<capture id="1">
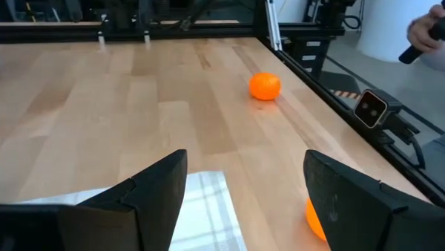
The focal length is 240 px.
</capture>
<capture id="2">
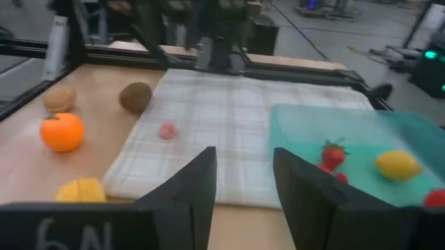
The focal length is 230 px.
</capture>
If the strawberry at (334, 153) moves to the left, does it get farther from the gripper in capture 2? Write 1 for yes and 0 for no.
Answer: 0
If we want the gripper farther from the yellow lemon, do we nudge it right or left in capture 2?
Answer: left
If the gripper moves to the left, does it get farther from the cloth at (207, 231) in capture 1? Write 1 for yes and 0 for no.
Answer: 0
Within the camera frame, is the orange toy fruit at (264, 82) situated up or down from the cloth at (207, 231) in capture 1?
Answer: up
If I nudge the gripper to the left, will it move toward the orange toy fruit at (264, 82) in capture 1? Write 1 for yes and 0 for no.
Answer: 0
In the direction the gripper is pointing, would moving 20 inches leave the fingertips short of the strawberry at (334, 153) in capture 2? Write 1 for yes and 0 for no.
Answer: 0
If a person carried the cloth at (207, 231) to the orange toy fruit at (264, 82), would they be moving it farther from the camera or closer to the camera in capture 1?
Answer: farther
